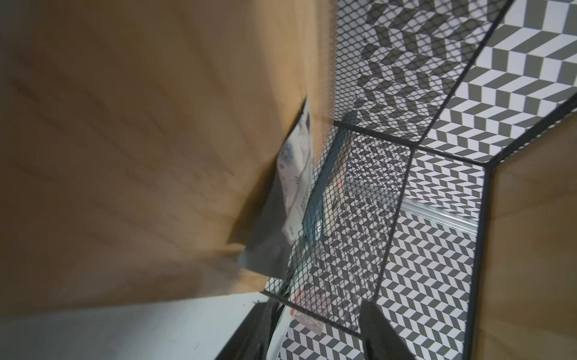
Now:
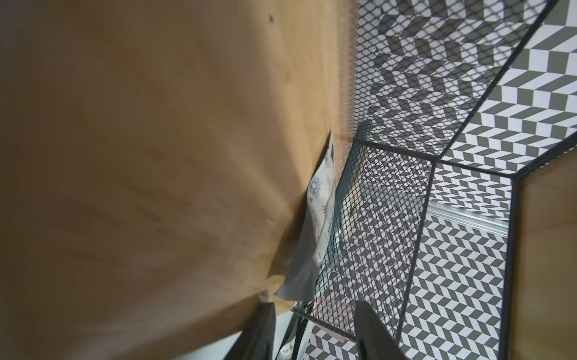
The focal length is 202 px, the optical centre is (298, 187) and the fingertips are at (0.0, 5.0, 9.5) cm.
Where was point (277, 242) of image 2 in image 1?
[240, 205]
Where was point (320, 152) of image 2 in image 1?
[294, 117]
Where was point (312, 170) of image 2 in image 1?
[284, 134]
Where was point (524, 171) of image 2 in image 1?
[496, 158]
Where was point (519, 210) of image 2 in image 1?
[489, 197]
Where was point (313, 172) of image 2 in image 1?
[286, 136]
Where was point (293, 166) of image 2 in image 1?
[259, 115]
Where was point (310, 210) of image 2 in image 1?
[280, 177]
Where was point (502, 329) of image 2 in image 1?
[469, 321]
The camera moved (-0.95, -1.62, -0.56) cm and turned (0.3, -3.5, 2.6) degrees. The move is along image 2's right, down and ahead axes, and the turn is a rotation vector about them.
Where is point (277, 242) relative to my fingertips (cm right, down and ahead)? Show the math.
Match in image 1: (240, 205)
Lens distortion: small
Corrected for the turn = (240, 205) rotated by (-0.3, 3.5, -2.6) degrees = (254, 208)
Shift in y = 208 - 242 = -34 px
Pixels from centre = 208 - 187 = 21 px
Depth = (focal length * move down - pixels from centre * move ahead) / shift = (202 * (-1.62) - 21 * (-0.56)) / (-34) = (-327.24 - (-11.76)) / (-34) = -315.48 / (-34) = 9.3 cm
Right of the camera = (x - centre x) * depth / focal length = (277 - 298) * 9.3 / 202 = -1.0 cm
Down from the camera = (y - centre y) * depth / focal length = (242 - 187) * 9.3 / 202 = 2.5 cm
Offset = (right, down, depth) - fingertips = (-1.0, 2.5, 9.3) - (0.0, 5.0, 9.5) = (-1.0, -2.5, -0.2) cm
Between the fingers? no
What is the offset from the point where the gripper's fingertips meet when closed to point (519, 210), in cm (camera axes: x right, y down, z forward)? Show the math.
Match in image 1: (489, 197)
Lens distortion: small
Corrected for the turn = (489, 197) rotated by (-0.3, 3.5, -2.6) degrees = (514, 189)
Shift in y = 189 - 210 = -21 px
Pixels from centre = 189 - 187 = 2 px
Depth = (focal length * move down - pixels from centre * move ahead) / shift = (202 * (-1.62) - 2 * (-0.56)) / (-21) = (-327.24 - (-1.12)) / (-21) = -326.12 / (-21) = 15.5 cm
Right of the camera ≈ 17.0 cm
Down from the camera ≈ 1.6 cm
Offset = (right, down, depth) - fingertips = (17.0, 1.6, 15.5) - (0.0, 5.0, 9.5) = (17.0, -3.4, 6.0) cm
Between the fingers? no
